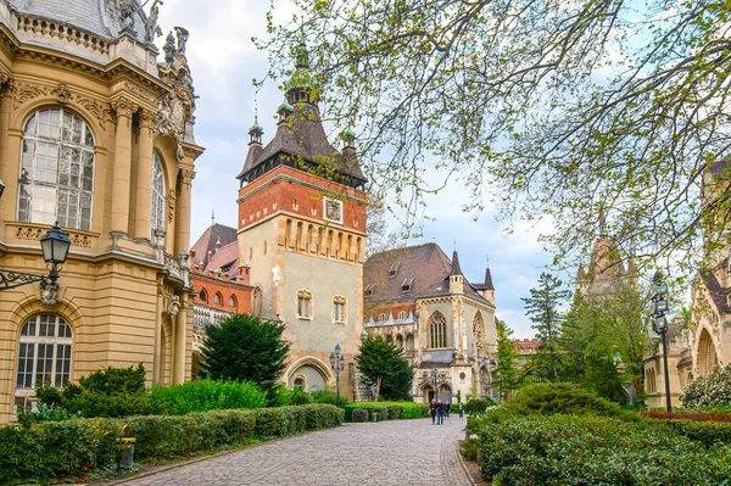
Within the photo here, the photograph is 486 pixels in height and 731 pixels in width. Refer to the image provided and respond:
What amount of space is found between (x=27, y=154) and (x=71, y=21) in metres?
4.66

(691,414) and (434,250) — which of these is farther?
(434,250)

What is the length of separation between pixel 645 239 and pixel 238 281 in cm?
3816

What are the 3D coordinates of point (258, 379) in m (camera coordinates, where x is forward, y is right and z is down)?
(27.59, -4.71, 6.03)

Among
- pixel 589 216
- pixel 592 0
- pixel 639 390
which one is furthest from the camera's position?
pixel 639 390

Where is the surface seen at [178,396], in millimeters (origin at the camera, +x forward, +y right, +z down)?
(18375, -5503, 4517)

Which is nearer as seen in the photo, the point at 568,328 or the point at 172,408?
the point at 172,408

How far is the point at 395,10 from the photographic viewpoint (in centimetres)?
851

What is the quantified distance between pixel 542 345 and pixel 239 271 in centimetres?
2513

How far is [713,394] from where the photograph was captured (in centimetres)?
2498

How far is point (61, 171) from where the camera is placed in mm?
19266

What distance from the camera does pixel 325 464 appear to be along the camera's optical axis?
13.9 m

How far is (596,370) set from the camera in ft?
130

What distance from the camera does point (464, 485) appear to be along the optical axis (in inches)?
440

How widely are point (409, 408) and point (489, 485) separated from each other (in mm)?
32106

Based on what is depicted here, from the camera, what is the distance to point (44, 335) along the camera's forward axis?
59.7 ft

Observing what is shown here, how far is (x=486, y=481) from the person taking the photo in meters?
11.6

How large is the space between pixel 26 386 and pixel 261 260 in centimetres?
2922

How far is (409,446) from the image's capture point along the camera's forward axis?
1927cm

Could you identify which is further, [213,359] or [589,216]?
[213,359]

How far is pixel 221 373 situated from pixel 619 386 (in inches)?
1006

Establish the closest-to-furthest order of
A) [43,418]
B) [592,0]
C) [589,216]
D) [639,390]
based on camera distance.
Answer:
1. [592,0]
2. [589,216]
3. [43,418]
4. [639,390]

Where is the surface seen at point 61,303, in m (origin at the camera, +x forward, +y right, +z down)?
(18.55, -9.03, 1.81)
